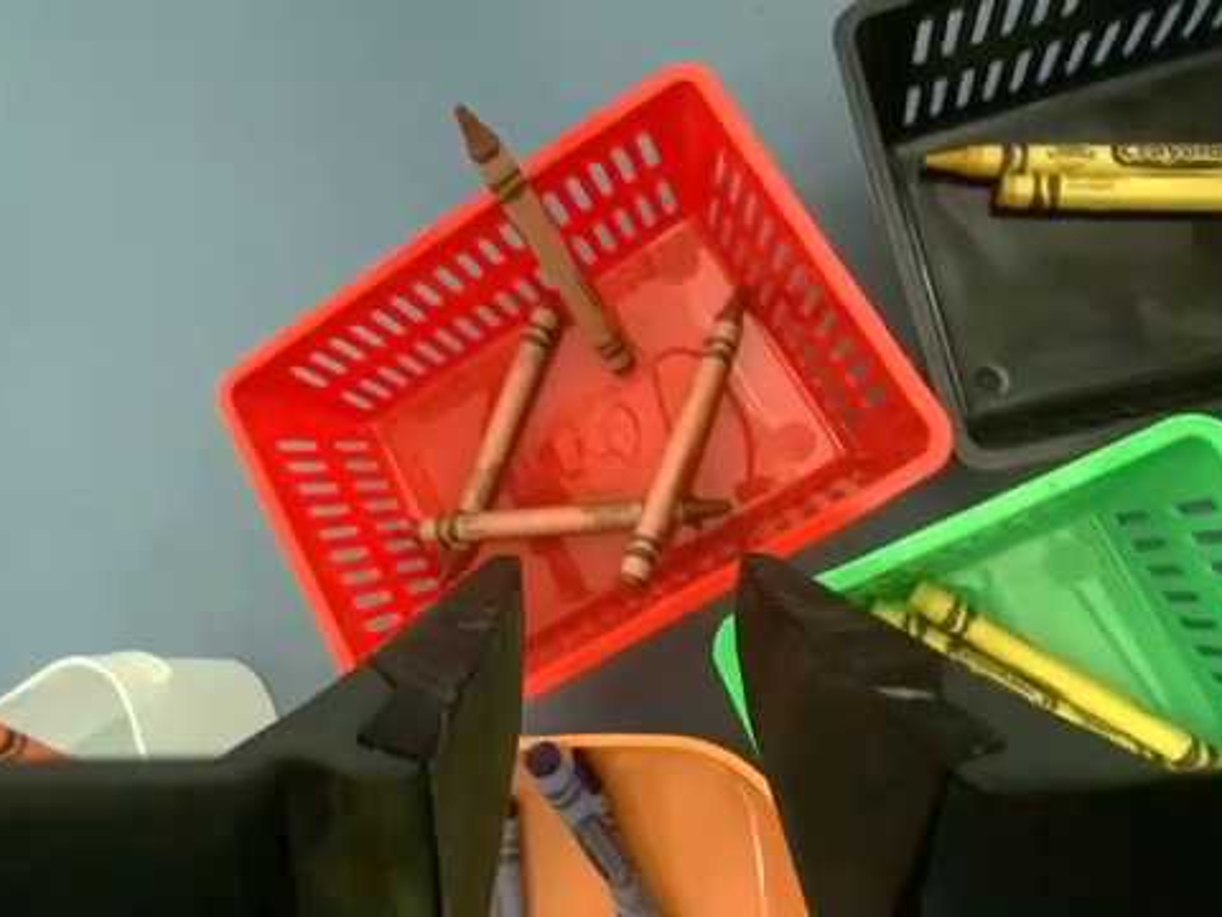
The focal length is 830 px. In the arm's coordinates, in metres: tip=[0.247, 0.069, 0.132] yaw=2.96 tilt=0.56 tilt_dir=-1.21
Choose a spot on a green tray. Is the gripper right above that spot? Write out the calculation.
Green tray: pixel (1139, 561)
Where the gripper would land: (708, 576)
Gap right in the image: about 0.100 m
Gap up in the image: about 0.003 m
Image right, in the arm's axes = (cos(yaw), sin(yaw)) = (cos(2.96), sin(2.96)) = (-0.984, 0.181)
Image up, in the arm's axes = (-sin(yaw), cos(yaw)) = (-0.181, -0.984)
Move = gap right * image right + gap up * image up = 0.100 * (-0.984, 0.181) + 0.003 * (-0.181, -0.984) = (-0.099, 0.015) m
Goal = tip + move = (0.247, 0.069) + (-0.099, 0.015) = (0.148, 0.084) m
Length of the move = sqrt((-0.099)^2 + 0.015^2) = 0.100 m
Lined up (within 0.02 m)? 0.100 >= 0.02, so no
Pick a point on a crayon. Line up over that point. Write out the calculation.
Crayon: pixel (500, 169)
Where the gripper would land: (708, 576)
Gap right in the image: about -0.046 m
Gap up in the image: about 0.093 m
Image right, in the arm's axes = (cos(yaw), sin(yaw)) = (cos(2.96), sin(2.96)) = (-0.984, 0.181)
Image up, in the arm's axes = (-sin(yaw), cos(yaw)) = (-0.181, -0.984)
Move = gap right * image right + gap up * image up = -0.046 * (-0.984, 0.181) + 0.093 * (-0.181, -0.984) = (0.028, -0.100) m
Goal = tip + move = (0.247, 0.069) + (0.028, -0.100) = (0.275, -0.031) m
Length of the move = sqrt(0.028^2 + (-0.100)^2) = 0.104 m
Lined up before moving (within 0.02 m)? 0.104 >= 0.02, so no
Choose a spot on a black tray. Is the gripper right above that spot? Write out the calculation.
Black tray: pixel (1106, 322)
Where the gripper would land: (708, 576)
Gap right in the image: about 0.097 m
Gap up in the image: about 0.066 m
Image right, in the arm's axes = (cos(yaw), sin(yaw)) = (cos(2.96), sin(2.96)) = (-0.984, 0.181)
Image up, in the arm's axes = (-sin(yaw), cos(yaw)) = (-0.181, -0.984)
Move = gap right * image right + gap up * image up = 0.097 * (-0.984, 0.181) + 0.066 * (-0.181, -0.984) = (-0.107, -0.047) m
Goal = tip + move = (0.247, 0.069) + (-0.107, -0.047) = (0.140, 0.022) m
Length of the move = sqrt((-0.107)^2 + (-0.047)^2) = 0.117 m
Lined up (within 0.02 m)? 0.117 >= 0.02, so no
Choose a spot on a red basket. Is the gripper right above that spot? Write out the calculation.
Red basket: pixel (360, 398)
Where the gripper would land: (708, 576)
Gap right in the image: about -0.110 m
Gap up in the image: about 0.050 m
Image right, in the arm's axes = (cos(yaw), sin(yaw)) = (cos(2.96), sin(2.96)) = (-0.984, 0.181)
Image up, in the arm's axes = (-sin(yaw), cos(yaw)) = (-0.181, -0.984)
Move = gap right * image right + gap up * image up = -0.110 * (-0.984, 0.181) + 0.050 * (-0.181, -0.984) = (0.099, -0.069) m
Goal = tip + move = (0.247, 0.069) + (0.099, -0.069) = (0.346, 0.000) m
Length of the move = sqrt(0.099^2 + (-0.069)^2) = 0.121 m
Lined up (within 0.02 m)? 0.121 >= 0.02, so no
